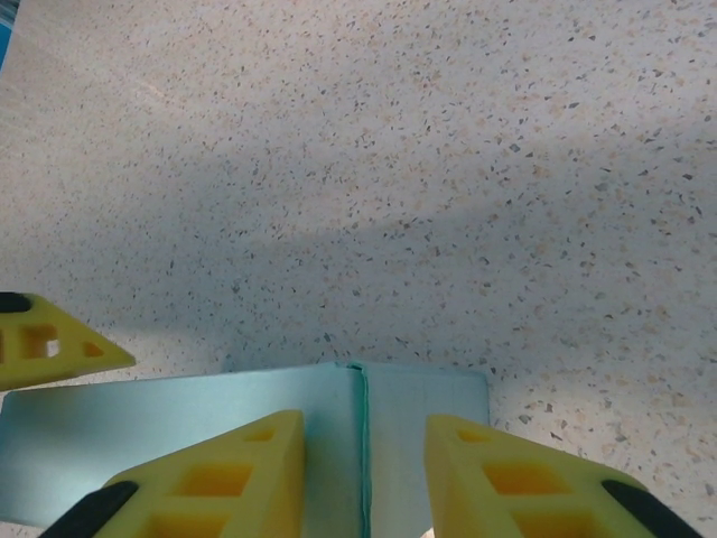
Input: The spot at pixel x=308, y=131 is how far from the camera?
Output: Around 25.6 cm.
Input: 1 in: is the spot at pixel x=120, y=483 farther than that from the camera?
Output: Yes.
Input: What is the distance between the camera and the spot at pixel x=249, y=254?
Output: Around 25.8 cm.
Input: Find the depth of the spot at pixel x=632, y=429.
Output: Around 14.9 cm.
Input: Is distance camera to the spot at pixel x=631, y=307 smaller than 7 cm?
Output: No.
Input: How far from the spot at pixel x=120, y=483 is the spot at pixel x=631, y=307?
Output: Around 16.4 cm.
